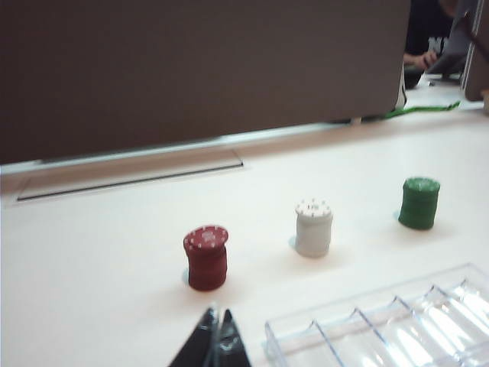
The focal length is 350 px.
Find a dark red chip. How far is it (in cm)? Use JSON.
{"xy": [204, 242], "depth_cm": 32.9}
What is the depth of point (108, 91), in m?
0.632
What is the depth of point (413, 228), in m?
0.426
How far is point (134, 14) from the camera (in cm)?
59.2
